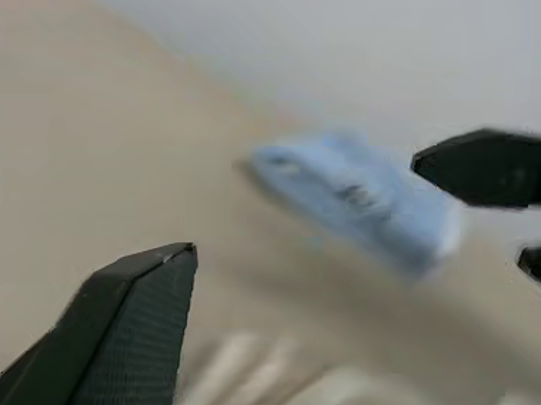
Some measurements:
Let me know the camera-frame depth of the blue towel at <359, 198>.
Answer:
~16.5in
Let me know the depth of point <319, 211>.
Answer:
~16.2in
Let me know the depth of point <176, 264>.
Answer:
~3.7in
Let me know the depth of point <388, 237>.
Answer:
~16.4in
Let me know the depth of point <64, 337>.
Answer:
~2.7in
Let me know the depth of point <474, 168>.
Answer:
~7.6in
